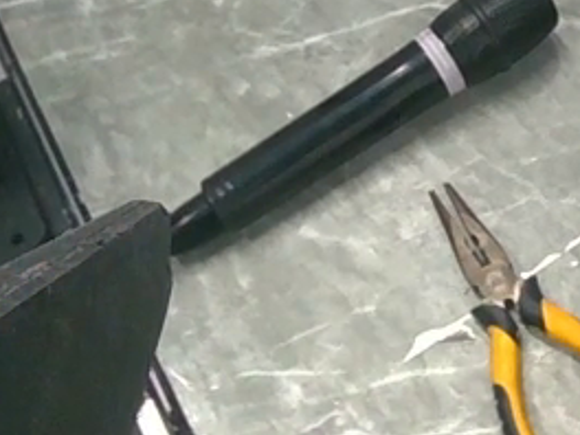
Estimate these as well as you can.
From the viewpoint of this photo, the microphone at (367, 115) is 0.483 m away.
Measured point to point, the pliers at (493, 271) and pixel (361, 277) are 0.067 m apart.
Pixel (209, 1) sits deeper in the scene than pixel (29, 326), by 0.462 m.
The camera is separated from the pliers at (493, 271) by 0.451 m.
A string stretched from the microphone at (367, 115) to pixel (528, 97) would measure 0.086 m.
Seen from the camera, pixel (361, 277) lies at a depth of 0.481 m.
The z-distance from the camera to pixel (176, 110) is 0.551 m.
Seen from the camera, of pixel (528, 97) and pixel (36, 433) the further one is pixel (528, 97).
